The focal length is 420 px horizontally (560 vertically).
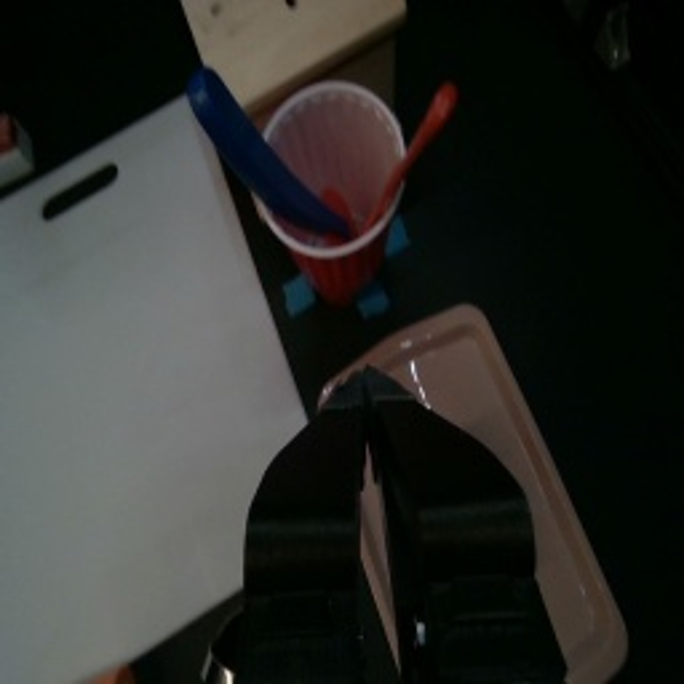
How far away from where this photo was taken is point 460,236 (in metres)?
0.38

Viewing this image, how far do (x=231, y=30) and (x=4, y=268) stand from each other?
0.962ft

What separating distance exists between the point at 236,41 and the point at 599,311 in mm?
348

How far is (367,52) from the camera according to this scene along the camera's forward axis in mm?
347

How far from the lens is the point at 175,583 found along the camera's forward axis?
321 mm

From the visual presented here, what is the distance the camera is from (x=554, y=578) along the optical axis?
298mm

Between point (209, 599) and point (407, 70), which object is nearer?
point (209, 599)

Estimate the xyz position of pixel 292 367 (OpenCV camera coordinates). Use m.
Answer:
(-0.045, 0.016, 0.364)

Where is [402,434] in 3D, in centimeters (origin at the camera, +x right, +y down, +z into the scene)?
(1.3, 1.6, 9.7)

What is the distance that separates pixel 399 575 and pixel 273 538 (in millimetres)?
48

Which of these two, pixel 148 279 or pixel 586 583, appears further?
pixel 148 279

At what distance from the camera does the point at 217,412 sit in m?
0.36

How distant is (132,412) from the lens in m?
0.36

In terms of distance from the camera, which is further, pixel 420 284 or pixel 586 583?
pixel 420 284

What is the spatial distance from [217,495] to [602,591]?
28.8cm

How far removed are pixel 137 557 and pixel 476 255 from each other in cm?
34.3

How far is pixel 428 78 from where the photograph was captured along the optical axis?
438 mm

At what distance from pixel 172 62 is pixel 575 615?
56.2cm

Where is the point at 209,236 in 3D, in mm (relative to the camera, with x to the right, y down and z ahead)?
(-132, -78, 408)

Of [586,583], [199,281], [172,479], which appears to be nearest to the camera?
[586,583]

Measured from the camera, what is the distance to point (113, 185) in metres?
0.44

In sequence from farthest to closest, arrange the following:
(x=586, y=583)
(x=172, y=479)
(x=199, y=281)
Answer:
(x=199, y=281) → (x=172, y=479) → (x=586, y=583)

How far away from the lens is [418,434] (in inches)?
3.77
